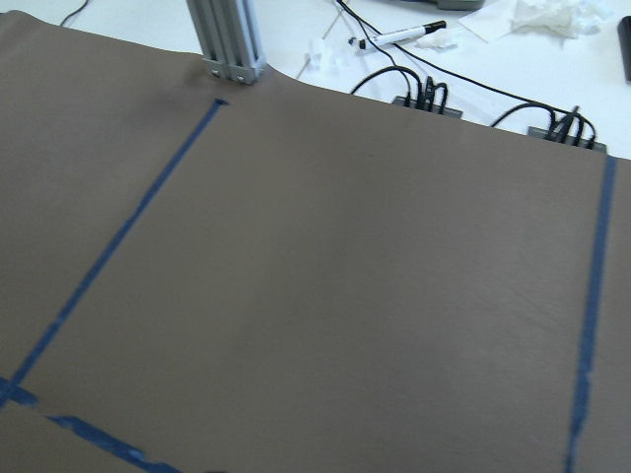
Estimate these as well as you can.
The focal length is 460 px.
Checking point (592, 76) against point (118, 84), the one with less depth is point (118, 84).
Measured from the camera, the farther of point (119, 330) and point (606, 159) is point (606, 159).
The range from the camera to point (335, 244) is 40.1 cm.
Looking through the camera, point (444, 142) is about 45.6 cm away.
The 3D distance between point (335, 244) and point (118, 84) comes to 34.2 cm.
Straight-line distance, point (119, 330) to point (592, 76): 68.2 cm.
